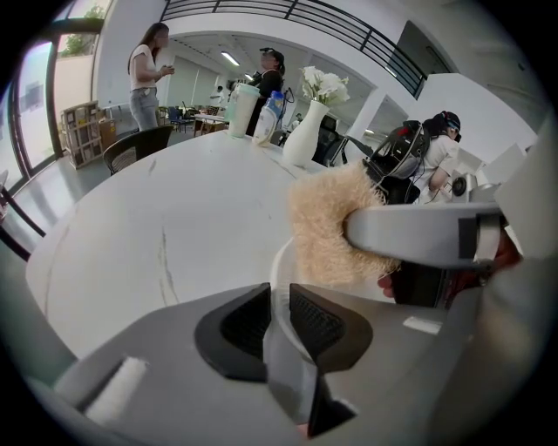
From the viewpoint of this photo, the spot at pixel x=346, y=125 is 3.720 m away.
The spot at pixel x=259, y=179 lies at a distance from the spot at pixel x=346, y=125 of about 5.332 m.
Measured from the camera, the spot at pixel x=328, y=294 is 0.084 m away.
